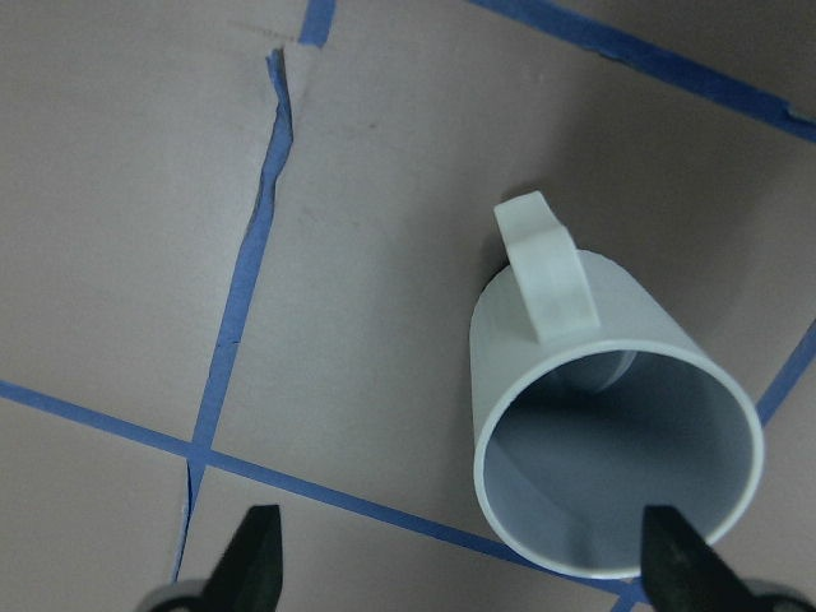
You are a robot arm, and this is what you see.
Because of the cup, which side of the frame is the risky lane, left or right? Right.
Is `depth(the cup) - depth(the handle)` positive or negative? Positive.
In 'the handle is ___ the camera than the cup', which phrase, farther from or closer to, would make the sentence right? Closer to.
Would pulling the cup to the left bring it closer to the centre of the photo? Yes.
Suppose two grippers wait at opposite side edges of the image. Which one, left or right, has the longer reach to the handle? Left.
